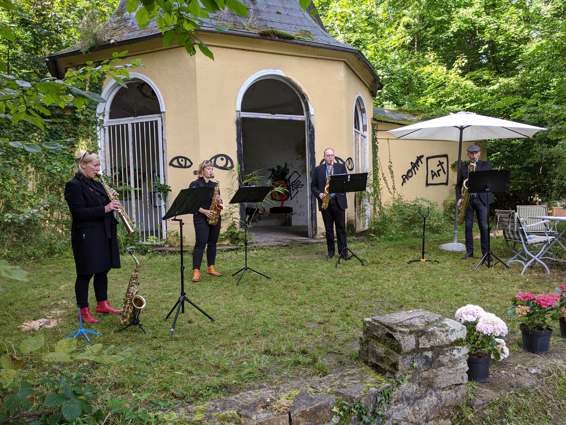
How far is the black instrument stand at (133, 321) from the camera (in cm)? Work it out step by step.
Edge pixels: (116, 332), (147, 332)
Actual span ≈ 32.5 cm
Apparent span = 147 - 116 = 31 px
Focal length ≈ 400 px
Depth = focal length * actual span / apparent span = 400 * 32.5 / 31 = 419.4 cm
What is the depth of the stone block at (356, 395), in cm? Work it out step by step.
Edge pixels: (333, 390), (376, 401)
Actual span ≈ 29.3 cm
Apparent span = sqrt((376 - 333)^2 + (401 - 390)^2) = 44 px
Depth = focal length * actual span / apparent span = 400 * 29.3 / 44 = 266.4 cm
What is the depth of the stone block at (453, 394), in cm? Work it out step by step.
Edge pixels: (440, 402), (466, 392)
Actual span ≈ 20.8 cm
Apparent span = sqrt((466 - 440)^2 + (402 - 392)^2) = 28 px
Depth = focal length * actual span / apparent span = 400 * 20.8 / 28 = 297.1 cm
